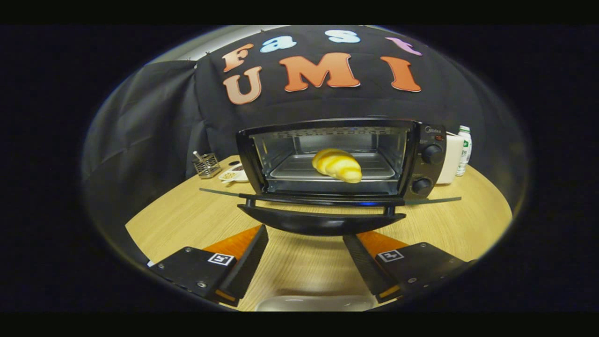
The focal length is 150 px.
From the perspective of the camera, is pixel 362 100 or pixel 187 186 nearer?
pixel 187 186

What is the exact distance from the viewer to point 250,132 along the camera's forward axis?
25.3cm

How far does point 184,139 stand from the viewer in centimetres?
75.4

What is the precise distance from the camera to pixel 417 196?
0.226 m

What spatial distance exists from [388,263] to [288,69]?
2.855 feet

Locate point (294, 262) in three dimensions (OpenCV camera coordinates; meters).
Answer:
(-0.013, 0.141, 0.182)

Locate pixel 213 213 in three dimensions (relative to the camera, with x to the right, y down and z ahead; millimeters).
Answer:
(-218, 107, 313)

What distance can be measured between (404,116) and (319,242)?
0.779 m

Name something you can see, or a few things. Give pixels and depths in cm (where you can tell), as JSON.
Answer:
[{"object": "white box", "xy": [450, 159]}, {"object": "metal tray", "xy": [290, 171], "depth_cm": 32.1}, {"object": "black toaster oven", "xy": [426, 169], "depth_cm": 19.1}, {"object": "wooden table", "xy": [187, 215], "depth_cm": 30.5}, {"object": "small wire basket", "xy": [207, 164]}]

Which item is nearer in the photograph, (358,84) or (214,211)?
(214,211)

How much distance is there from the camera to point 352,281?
5.43 inches

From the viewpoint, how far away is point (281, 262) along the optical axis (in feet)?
0.602

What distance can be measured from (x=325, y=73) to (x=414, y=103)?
48.7cm

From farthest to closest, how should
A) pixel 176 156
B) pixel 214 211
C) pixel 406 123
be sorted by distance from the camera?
pixel 176 156, pixel 214 211, pixel 406 123

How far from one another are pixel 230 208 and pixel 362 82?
79.0 cm

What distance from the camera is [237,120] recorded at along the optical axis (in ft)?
2.711

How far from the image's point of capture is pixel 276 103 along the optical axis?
727 mm

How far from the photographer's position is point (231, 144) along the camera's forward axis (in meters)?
0.939
